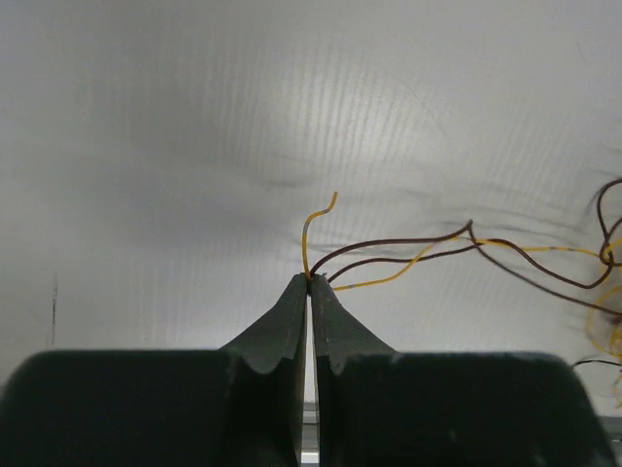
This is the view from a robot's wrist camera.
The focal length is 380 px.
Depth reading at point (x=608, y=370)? 25.5 cm.
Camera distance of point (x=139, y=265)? 17.8 cm.
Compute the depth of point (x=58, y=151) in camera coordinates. 15.5 cm.
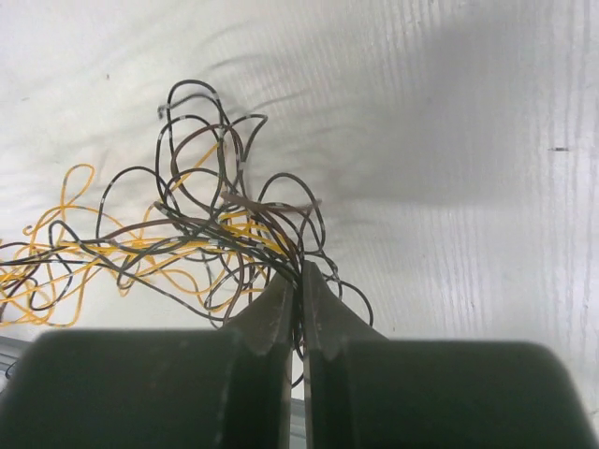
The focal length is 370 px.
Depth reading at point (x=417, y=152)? 15.8 cm.
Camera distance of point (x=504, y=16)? 12.2 cm.
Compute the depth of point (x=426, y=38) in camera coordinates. 13.4 cm.
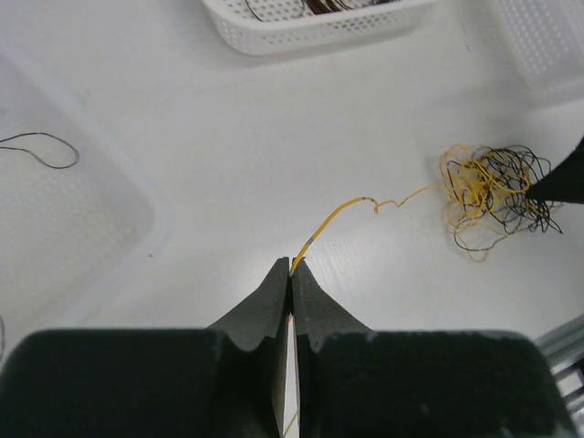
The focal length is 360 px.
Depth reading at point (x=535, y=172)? 50.1 cm.
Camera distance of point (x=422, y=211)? 46.6 cm.
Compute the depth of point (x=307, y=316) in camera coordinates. 8.6 cm.
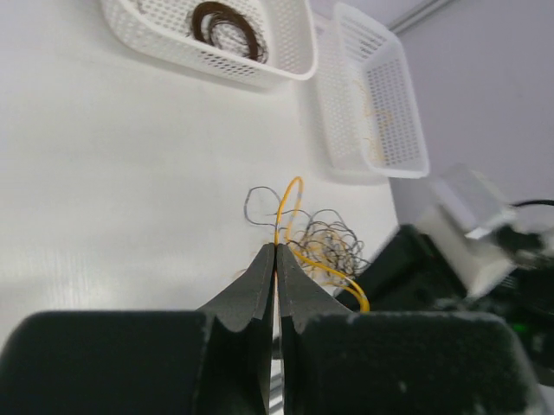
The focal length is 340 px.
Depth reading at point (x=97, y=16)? 43.7 cm.
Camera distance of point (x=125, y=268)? 40.5 cm.
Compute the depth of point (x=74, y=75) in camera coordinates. 40.6 cm.
